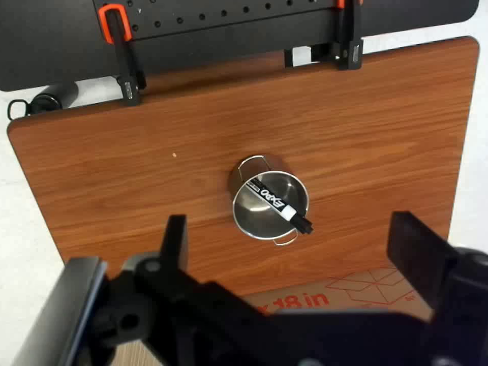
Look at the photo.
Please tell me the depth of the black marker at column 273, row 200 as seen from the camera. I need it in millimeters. roughly 472 mm
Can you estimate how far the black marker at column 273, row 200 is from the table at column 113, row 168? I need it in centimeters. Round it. roughly 21 cm
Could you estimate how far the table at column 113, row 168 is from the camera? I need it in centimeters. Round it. roughly 49 cm
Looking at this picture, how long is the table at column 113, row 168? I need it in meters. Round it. roughly 0.60 m
